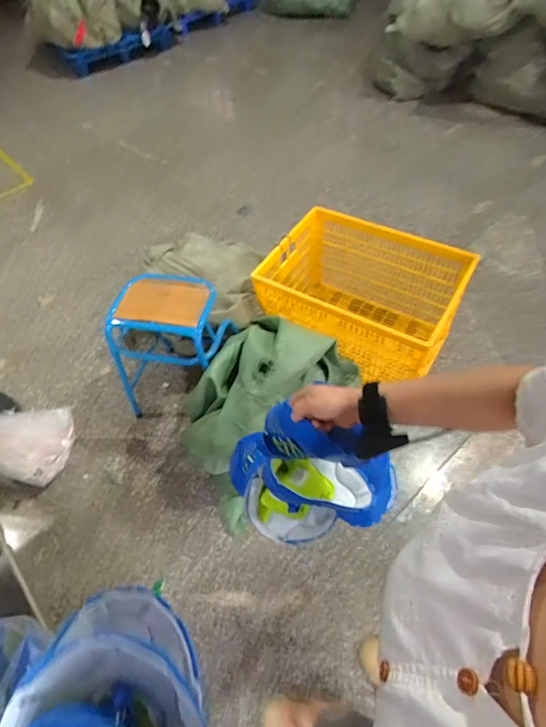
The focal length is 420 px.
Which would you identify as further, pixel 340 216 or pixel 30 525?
pixel 340 216

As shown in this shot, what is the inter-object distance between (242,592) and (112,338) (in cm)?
89.2

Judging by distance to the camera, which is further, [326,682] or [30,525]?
[30,525]

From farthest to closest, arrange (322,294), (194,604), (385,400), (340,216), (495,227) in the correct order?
(495,227)
(322,294)
(340,216)
(194,604)
(385,400)

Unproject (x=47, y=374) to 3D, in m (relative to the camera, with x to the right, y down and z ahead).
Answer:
(-0.979, 0.047, 1.838)

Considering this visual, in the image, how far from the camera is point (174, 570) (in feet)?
4.408

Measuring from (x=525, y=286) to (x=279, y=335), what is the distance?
1369 millimetres

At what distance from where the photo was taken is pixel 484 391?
48.2cm

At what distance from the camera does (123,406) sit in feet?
5.703

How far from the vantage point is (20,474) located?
146.5 centimetres

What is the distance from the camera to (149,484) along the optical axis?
1.523 meters

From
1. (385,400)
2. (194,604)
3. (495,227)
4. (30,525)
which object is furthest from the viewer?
(495,227)

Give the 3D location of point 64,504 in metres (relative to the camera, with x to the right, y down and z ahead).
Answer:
(-0.734, 0.495, 1.485)

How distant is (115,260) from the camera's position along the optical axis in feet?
7.571

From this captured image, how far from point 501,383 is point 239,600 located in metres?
1.135

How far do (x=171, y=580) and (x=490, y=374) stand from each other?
4.000 feet

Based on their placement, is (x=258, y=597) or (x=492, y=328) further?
(x=492, y=328)

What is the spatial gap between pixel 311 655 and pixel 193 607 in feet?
1.214

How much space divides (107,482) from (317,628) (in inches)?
33.93

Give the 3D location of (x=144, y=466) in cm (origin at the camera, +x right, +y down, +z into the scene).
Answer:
(-47.3, 38.2, 156.1)

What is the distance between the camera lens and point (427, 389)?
516mm

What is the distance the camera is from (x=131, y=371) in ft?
5.940

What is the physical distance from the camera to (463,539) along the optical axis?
278mm
